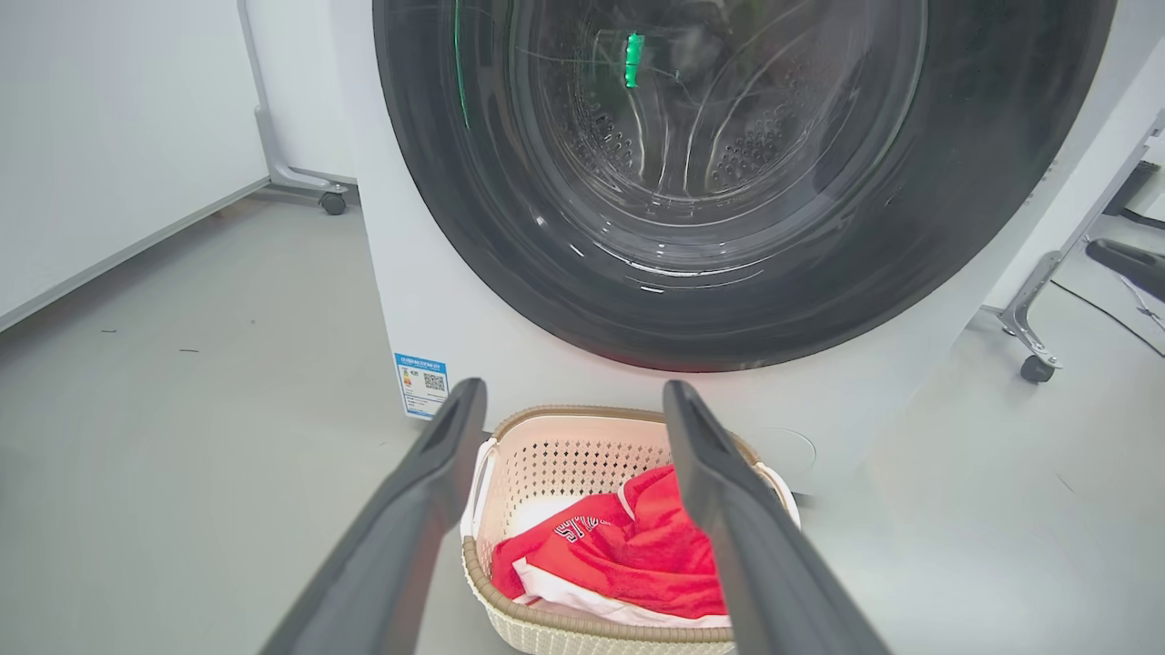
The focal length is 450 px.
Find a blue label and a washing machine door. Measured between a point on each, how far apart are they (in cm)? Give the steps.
Blue label: pixel (420, 384), depth ≈ 50.2 cm
Washing machine door: pixel (911, 226), depth ≈ 28.6 cm
Offset across the image ≈ 41.9 cm
Depth offset = 50.2 − 28.6 = 21.6 cm
Distance = √(offset across the image² + depth offset²) = √(41.9² + 21.6²) = 47.1 cm
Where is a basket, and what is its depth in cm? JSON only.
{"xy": [563, 446], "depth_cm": 44.7}
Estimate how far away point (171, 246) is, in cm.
77.3
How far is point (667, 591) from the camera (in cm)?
34.5
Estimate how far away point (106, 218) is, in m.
0.67
